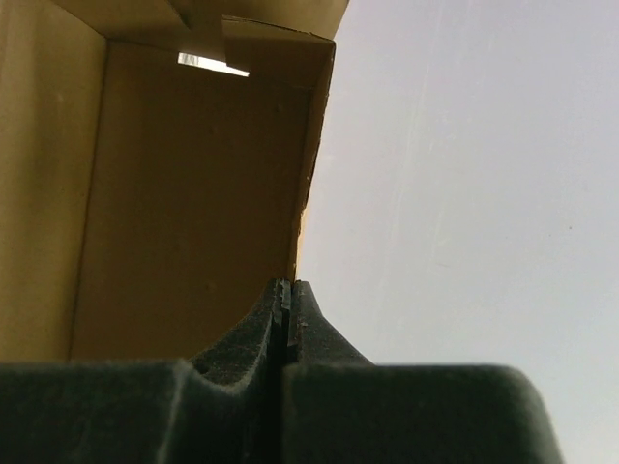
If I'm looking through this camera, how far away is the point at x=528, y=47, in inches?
23.0 in
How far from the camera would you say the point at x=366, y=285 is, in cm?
66.6 cm
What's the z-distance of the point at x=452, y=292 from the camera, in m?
0.652 m
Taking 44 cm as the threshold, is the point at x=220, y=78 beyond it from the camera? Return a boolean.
false
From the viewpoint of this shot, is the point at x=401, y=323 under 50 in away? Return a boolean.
true
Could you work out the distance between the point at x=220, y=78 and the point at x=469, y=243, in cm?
54.0 cm
